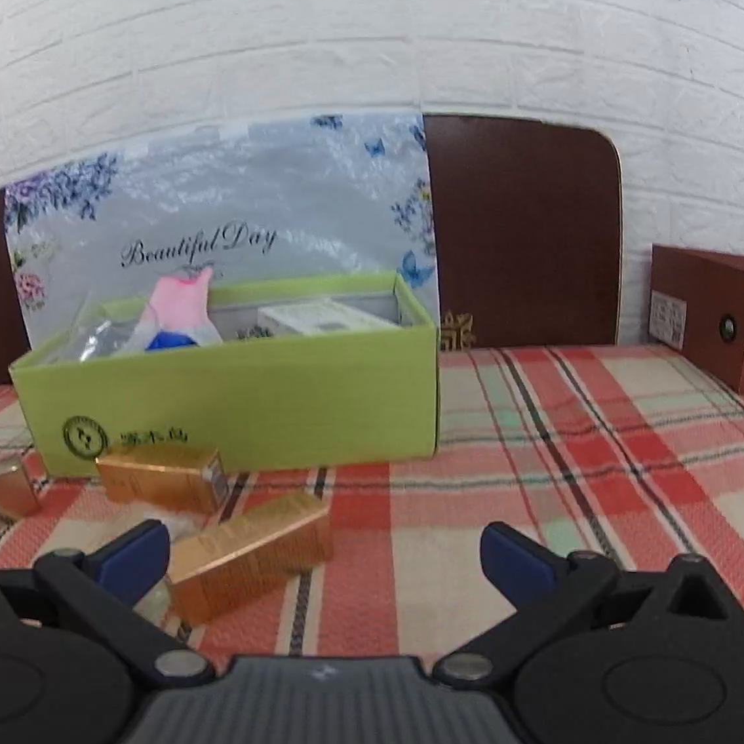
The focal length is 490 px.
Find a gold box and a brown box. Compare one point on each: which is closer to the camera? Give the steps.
Gold box: pixel (166, 476), depth ≈ 26.3 cm
Brown box: pixel (240, 558), depth ≈ 19.6 cm
Comparison: 19.6 < 26.3
Closer to the camera: brown box
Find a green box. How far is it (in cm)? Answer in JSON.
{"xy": [294, 402], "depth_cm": 27.9}
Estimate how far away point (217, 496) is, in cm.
26.6
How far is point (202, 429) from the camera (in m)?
0.29
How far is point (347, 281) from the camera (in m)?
0.40
